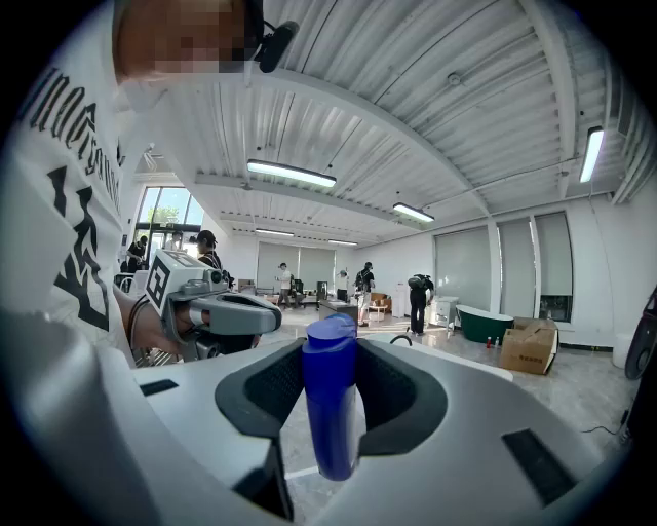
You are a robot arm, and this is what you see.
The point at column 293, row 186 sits 2.71 meters from the camera.
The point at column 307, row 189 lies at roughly 2.83 meters from the camera.
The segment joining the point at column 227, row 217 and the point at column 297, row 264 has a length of 2.95 meters.
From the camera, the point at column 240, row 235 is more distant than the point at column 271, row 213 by 1.38 meters.
